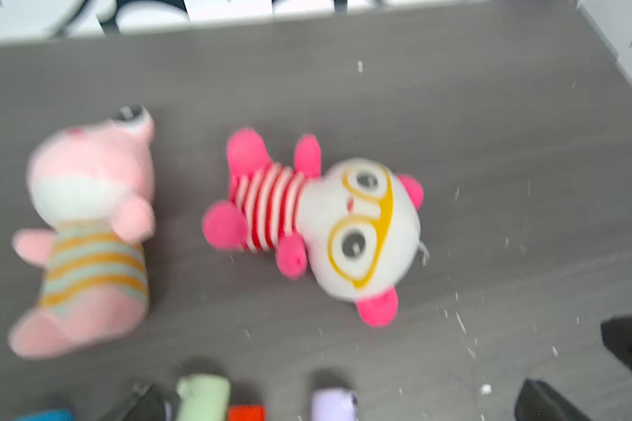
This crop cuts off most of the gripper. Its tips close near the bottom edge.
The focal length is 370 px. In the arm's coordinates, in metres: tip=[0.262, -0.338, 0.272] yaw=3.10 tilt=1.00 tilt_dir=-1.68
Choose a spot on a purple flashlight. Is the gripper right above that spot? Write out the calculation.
Purple flashlight: at (333, 413)
Where the gripper would land: (303, 419)
Error right in the image ≈ 0.022 m
Error up in the image ≈ 0.004 m
Image right, in the arm's axes = (cos(yaw), sin(yaw)) = (cos(3.10), sin(3.10)) = (-0.999, 0.042)
Image up, in the arm's axes = (-sin(yaw), cos(yaw)) = (-0.042, -0.999)
Move = error right * image right + error up * image up = 0.022 * (-0.999, 0.042) + 0.004 * (-0.042, -0.999) = (-0.022, -0.003) m
New position = tip + move = (0.262, -0.338) + (-0.022, -0.003) = (0.240, -0.341) m
Distance to move = sqrt((-0.022)^2 + (-0.003)^2) = 0.022 m
Lined up (within 0.02 m)? 0.022 >= 0.02, so no
